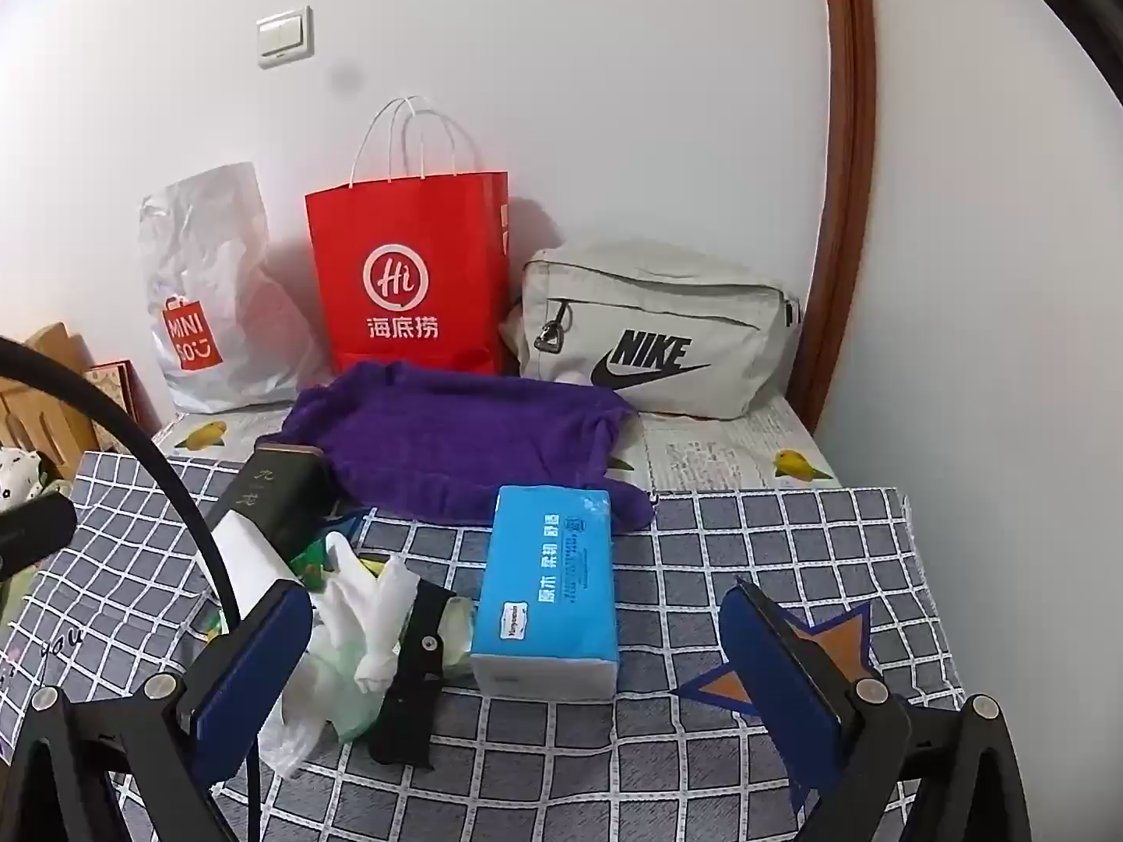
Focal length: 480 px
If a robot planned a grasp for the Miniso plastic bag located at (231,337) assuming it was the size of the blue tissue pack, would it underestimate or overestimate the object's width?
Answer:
underestimate
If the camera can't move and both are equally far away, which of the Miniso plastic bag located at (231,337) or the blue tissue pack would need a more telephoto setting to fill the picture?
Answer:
the blue tissue pack
